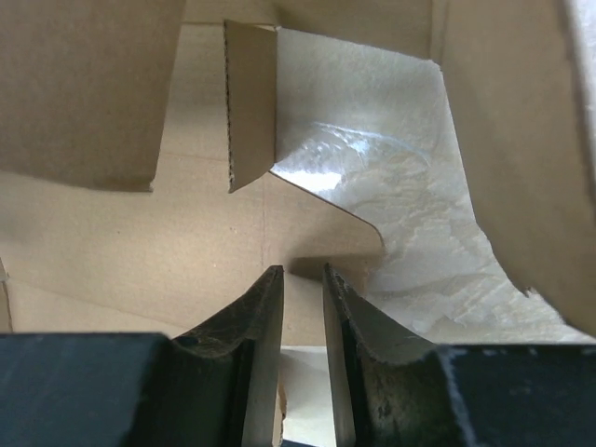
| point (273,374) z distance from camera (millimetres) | 111 |
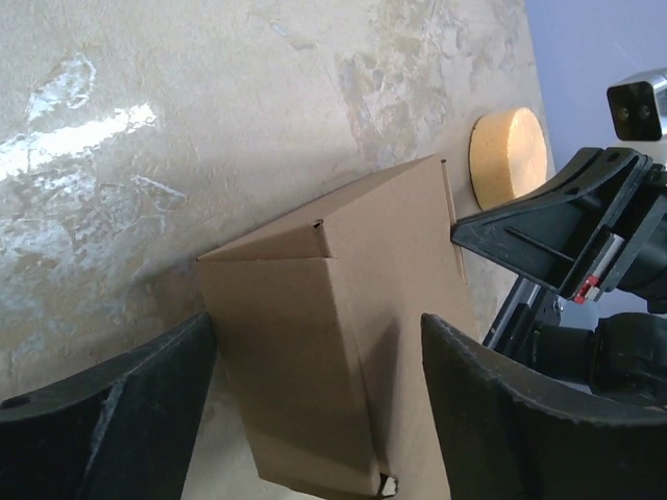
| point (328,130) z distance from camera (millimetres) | 254 |
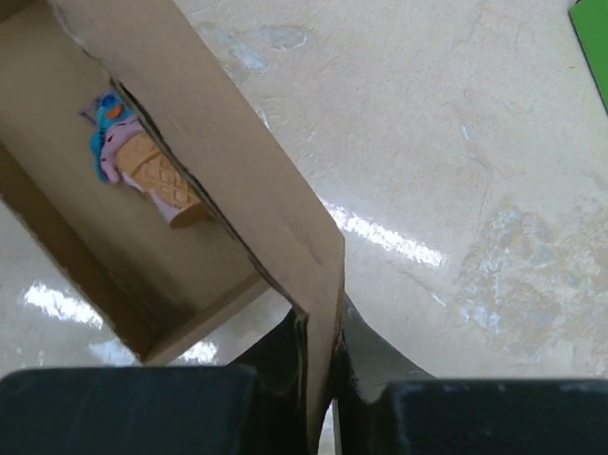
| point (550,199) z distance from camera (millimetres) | 259 |
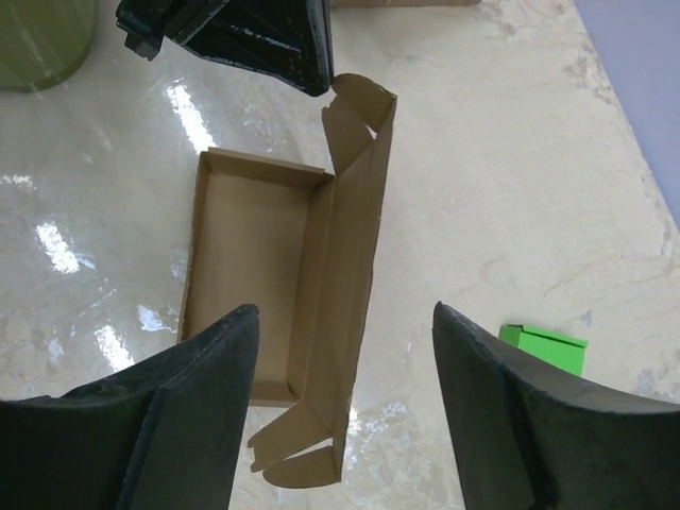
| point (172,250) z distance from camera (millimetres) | 341 |
